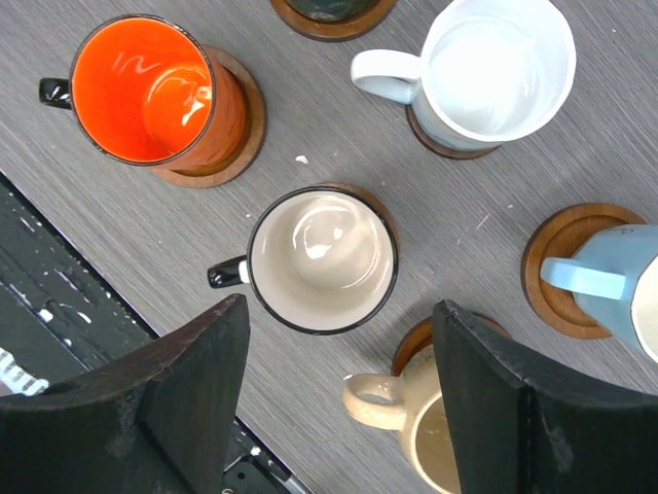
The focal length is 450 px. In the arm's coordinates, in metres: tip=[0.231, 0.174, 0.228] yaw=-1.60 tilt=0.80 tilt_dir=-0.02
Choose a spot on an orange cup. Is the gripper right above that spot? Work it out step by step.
Orange cup: pixel (152, 97)
Going straight down, the gripper lands at: (347, 255)
Offset right in the picture ≈ -0.149 m
Offset up in the picture ≈ 0.123 m
Picture right, in the arm's axes = (cos(yaw), sin(yaw)) = (cos(-1.60), sin(-1.60)) = (-0.029, -1.000)
Picture up, in the arm's axes = (-sin(yaw), cos(yaw)) = (1.000, -0.029)
Move = offset right × picture right + offset up × picture up = -0.149 × (-0.029, -1.000) + 0.123 × (1.000, -0.029) = (0.127, 0.145) m
Goal = tip + move = (0.231, 0.174) + (0.127, 0.145) = (0.358, 0.319) m
Length of the move = √(0.127² + 0.145²) = 0.193 m
Lined up (within 0.02 m)? 0.193 ≥ 0.02, so no
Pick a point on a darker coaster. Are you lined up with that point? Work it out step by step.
Darker coaster: pixel (325, 31)
Going straight down, the gripper lands at: (347, 255)
Offset right in the picture ≈ -0.016 m
Offset up in the picture ≈ 0.171 m
Picture right, in the arm's axes = (cos(yaw), sin(yaw)) = (cos(-1.60), sin(-1.60)) = (-0.029, -1.000)
Picture up, in the arm's axes = (-sin(yaw), cos(yaw)) = (1.000, -0.029)
Move = offset right × picture right + offset up × picture up = -0.016 × (-0.029, -1.000) + 0.171 × (1.000, -0.029) = (0.171, 0.011) m
Goal = tip + move = (0.231, 0.174) + (0.171, 0.011) = (0.402, 0.185) m
Length of the move = √(0.171² + 0.011²) = 0.171 m
Lined up (within 0.02 m)? 0.171 ≥ 0.02, so no
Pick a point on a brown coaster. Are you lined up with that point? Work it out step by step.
Brown coaster: pixel (582, 220)
Going straight down, the gripper lands at: (347, 255)
Offset right in the picture ≈ 0.184 m
Offset up in the picture ≈ 0.027 m
Picture right, in the arm's axes = (cos(yaw), sin(yaw)) = (cos(-1.60), sin(-1.60)) = (-0.029, -1.000)
Picture up, in the arm's axes = (-sin(yaw), cos(yaw)) = (1.000, -0.029)
Move = offset right × picture right + offset up × picture up = 0.184 × (-0.029, -1.000) + 0.027 × (1.000, -0.029) = (0.022, -0.185) m
Goal = tip + move = (0.231, 0.174) + (0.022, -0.185) = (0.253, -0.011) m
Length of the move = √(0.022² + (-0.185)²) = 0.186 m
Lined up (within 0.02 m)? 0.186 ≥ 0.02, so no
